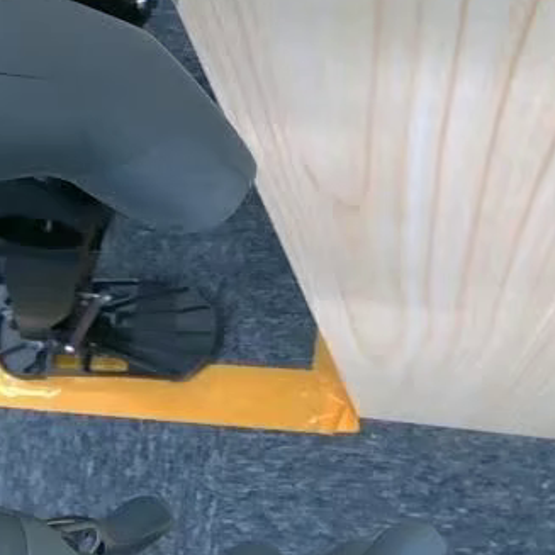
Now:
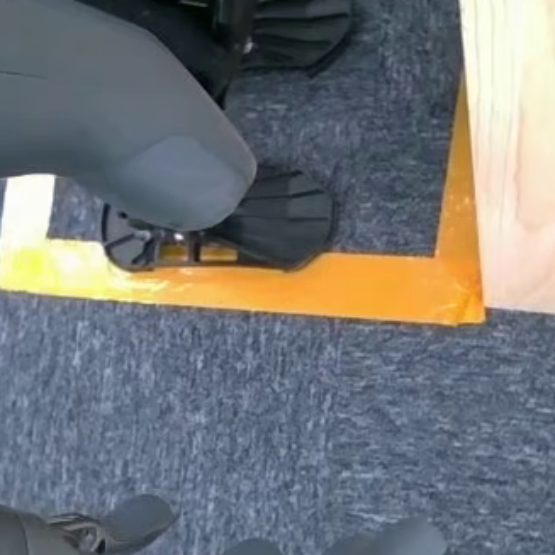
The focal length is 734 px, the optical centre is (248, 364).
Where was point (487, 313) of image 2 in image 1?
[361, 422]
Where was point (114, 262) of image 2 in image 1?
[7, 369]
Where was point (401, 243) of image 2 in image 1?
[281, 356]
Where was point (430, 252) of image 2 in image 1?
[308, 364]
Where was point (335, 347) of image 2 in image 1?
[220, 454]
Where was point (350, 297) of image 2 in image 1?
[234, 407]
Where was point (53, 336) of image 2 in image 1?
out of view
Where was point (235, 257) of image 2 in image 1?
[125, 367]
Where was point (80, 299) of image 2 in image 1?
out of view
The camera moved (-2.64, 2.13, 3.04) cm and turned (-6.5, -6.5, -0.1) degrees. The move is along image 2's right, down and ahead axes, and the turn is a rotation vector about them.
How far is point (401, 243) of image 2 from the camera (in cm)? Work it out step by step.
Same point in image 1: (281, 356)
Lens distortion: small
With the camera's turn undone = (281, 356) rotated by (6.5, 6.5, 0.1) degrees = (366, 272)
Shift in x = 366 - 401 = -35 px
Pixels from centre = 366 - 248 = 118 px
Depth = (focal length · move right - pixels from centre · move ahead) / shift = (734 · (-2.64) - 118 · 3.04) / (-35) = (-1937.76 - 358.72) / (-35) = -2296.48 / (-35) = 65.6 cm
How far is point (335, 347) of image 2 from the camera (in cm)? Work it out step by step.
Same point in image 1: (220, 454)
Lens distortion: small
With the camera's turn undone = (220, 454) rotated by (6.5, 6.5, 0.1) degrees = (303, 370)
Shift in x = 303 - 335 = -32 px
Pixels from centre = 303 - 248 = 55 px
Depth = (focal length · move right - pixels from centre · move ahead) / shift = (734 · (-2.64) - 55 · 3.04) / (-32) = (-1937.76 - 167.2) / (-32) = -2104.96 / (-32) = 65.8 cm
